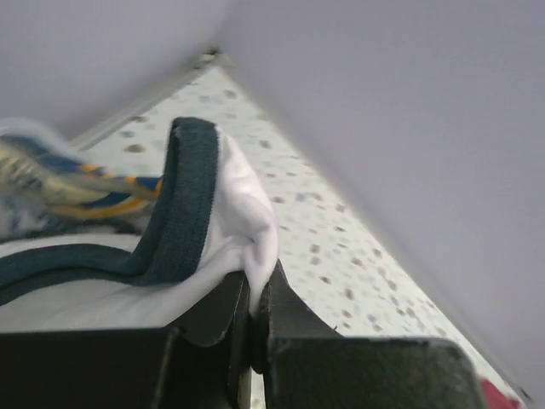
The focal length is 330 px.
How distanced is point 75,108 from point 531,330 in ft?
3.126

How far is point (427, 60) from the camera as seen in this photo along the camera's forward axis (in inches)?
18.66

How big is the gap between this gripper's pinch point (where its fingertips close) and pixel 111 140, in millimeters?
437

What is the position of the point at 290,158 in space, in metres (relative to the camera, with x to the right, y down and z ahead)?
(0.026, -0.098, 0.665)

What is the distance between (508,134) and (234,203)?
50.4 cm

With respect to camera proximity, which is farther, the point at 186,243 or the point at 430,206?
the point at 430,206

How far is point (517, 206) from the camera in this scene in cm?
54.5

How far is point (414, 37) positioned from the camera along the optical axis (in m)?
0.463

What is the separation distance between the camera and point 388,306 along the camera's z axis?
2.248 ft

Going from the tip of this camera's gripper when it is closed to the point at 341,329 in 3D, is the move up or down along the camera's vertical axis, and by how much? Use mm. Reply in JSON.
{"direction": "down", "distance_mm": 200}

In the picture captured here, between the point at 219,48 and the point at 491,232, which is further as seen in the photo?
the point at 219,48

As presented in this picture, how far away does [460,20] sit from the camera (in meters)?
0.423

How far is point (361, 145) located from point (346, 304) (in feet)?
0.996

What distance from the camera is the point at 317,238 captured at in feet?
2.100

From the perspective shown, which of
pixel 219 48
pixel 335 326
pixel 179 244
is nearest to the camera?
pixel 179 244

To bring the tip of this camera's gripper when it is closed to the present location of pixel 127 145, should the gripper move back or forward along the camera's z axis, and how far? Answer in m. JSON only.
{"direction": "forward", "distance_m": 0.354}

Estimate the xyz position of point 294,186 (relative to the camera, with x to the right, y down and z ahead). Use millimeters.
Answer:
(32, -41, 649)

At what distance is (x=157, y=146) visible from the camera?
52.6 cm

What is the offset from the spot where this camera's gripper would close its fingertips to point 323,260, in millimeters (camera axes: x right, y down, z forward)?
(94, 76, 484)

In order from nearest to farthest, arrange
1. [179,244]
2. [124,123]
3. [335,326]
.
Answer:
[179,244] < [124,123] < [335,326]

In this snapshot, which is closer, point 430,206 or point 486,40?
point 486,40

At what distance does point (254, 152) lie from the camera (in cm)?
62.2

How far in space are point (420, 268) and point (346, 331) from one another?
0.881ft

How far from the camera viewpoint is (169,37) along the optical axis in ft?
1.640

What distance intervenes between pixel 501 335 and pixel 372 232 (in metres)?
0.403

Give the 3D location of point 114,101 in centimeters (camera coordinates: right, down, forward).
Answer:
(-24.9, -16.1, 50.2)

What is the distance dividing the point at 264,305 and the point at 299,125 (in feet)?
2.030
